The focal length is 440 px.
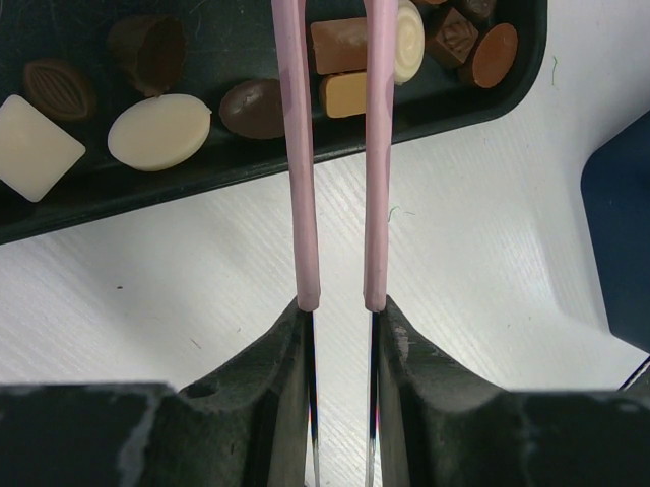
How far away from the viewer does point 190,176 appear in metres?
0.180

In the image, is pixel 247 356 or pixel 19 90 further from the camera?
pixel 19 90

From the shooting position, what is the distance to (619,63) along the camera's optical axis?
27.7 cm

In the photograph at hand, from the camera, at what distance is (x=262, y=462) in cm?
6.2

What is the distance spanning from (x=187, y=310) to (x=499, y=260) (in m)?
0.196

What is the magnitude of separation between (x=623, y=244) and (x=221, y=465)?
0.324m

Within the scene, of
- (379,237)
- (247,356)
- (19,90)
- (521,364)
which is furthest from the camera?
(521,364)

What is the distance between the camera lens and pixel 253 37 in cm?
19.0

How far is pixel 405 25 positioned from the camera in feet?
0.656

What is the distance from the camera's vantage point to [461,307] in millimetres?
285

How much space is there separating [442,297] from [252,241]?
130 millimetres

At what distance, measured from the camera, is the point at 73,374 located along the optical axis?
204mm

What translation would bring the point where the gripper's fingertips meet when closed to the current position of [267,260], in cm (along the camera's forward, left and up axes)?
(7.5, 3.5, 1.1)

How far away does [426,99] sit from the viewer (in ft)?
0.749

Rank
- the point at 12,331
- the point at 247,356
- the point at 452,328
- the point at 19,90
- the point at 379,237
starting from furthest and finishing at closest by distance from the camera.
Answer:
1. the point at 452,328
2. the point at 12,331
3. the point at 19,90
4. the point at 379,237
5. the point at 247,356

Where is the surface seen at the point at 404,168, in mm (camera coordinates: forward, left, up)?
(239, -44, 41)

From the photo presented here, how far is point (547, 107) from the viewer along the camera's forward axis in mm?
264

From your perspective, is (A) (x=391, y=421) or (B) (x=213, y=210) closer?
(A) (x=391, y=421)

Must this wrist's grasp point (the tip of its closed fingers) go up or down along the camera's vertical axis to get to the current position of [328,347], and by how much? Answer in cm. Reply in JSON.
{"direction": "down", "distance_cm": 4.1}

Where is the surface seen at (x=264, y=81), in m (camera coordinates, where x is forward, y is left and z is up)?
(0.185, 0.025, 0.068)

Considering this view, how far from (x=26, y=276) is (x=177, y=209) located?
0.065m

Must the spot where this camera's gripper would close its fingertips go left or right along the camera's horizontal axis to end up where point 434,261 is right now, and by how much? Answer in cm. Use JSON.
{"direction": "right", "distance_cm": 6.0}

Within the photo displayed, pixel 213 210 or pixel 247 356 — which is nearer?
pixel 247 356

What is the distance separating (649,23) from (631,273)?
6.65 inches

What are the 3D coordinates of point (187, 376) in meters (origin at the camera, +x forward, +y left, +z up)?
(0.225, 0.069, -0.068)

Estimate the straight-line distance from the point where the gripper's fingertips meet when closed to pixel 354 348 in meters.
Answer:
0.120

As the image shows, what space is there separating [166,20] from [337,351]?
0.604 feet
